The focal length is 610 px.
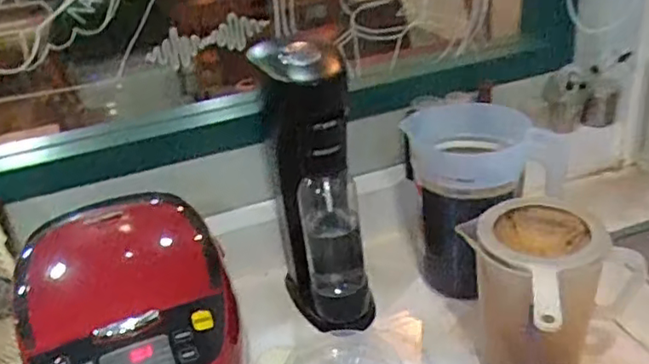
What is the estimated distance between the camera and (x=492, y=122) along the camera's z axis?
3.087 feet

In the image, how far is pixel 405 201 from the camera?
1105mm

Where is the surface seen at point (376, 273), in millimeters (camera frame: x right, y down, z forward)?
(89, 157, 1042)

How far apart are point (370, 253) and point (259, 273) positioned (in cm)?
19.4

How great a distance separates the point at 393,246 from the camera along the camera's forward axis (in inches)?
42.72

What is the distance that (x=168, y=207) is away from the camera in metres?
0.863

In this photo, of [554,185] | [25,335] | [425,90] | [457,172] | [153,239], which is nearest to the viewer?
[25,335]

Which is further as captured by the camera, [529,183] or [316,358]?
[529,183]

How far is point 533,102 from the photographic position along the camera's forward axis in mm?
1119

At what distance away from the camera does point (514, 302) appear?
674 mm

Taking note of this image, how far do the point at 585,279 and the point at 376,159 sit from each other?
17.70 inches

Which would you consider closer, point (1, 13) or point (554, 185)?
point (1, 13)

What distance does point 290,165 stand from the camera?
0.799 metres

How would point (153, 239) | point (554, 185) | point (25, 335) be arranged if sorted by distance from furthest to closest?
point (554, 185), point (153, 239), point (25, 335)

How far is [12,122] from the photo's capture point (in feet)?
4.202

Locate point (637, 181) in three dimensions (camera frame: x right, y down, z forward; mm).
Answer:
(605, -1, 1186)

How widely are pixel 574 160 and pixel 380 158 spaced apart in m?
0.380

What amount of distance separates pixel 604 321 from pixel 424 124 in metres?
0.372

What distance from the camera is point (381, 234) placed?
108.1cm

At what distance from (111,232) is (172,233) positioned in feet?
0.299

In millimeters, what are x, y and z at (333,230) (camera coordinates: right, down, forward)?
(13, 68, 859)

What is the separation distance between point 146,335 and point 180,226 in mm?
259

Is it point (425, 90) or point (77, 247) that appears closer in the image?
point (77, 247)
